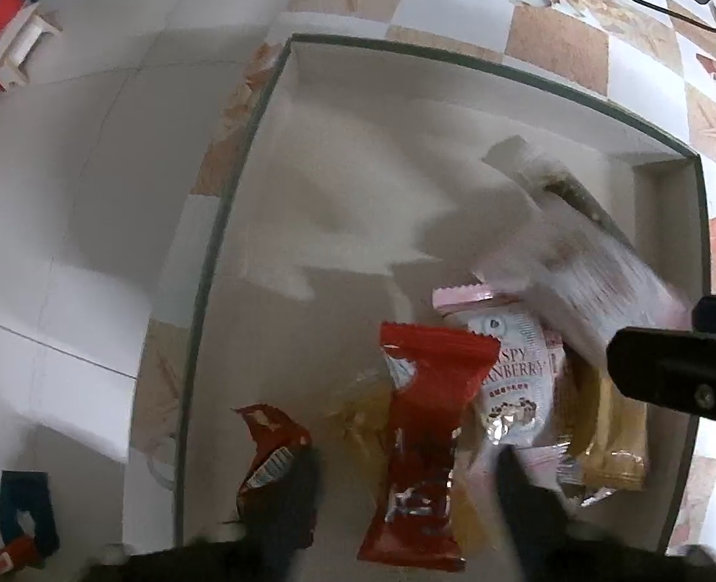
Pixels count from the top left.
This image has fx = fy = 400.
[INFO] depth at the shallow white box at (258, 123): 156 mm
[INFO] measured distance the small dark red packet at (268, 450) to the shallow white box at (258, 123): 129 mm
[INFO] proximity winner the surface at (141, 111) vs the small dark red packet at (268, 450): the small dark red packet at (268, 450)
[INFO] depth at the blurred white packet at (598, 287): 137 mm
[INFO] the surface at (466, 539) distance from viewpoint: 136 mm
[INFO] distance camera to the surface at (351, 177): 179 mm
